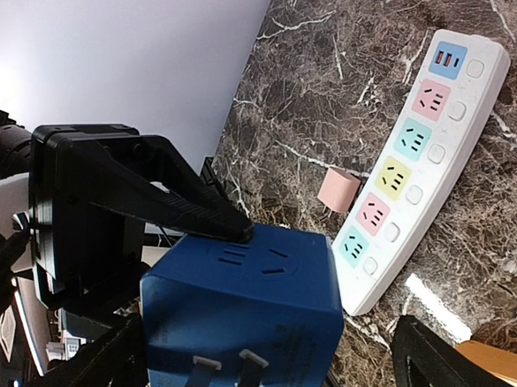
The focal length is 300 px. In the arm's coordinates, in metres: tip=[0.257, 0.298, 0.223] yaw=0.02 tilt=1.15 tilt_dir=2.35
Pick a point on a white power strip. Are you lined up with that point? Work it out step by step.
White power strip: pixel (462, 72)
Where the gripper would land, going straight down: (272, 335)
Error right in the picture ≈ 0.023 m
Error up in the picture ≈ 0.175 m
Picture right, in the arm's axes = (cos(yaw), sin(yaw)) = (cos(0.02), sin(0.02)) = (1.000, 0.020)
Picture up, in the arm's axes = (-sin(yaw), cos(yaw)) = (-0.020, 1.000)
Move = error right · picture right + error up · picture up = 0.023 · (1.000, 0.020) + 0.175 · (-0.020, 1.000) = (0.019, 0.175) m
New position = tip + move = (0.257, 0.298) + (0.019, 0.175) = (0.276, 0.473) m
Length of the move = √(0.019² + 0.175²) = 0.176 m
Lined up (within 0.02 m)? 0.176 ≥ 0.02, so no
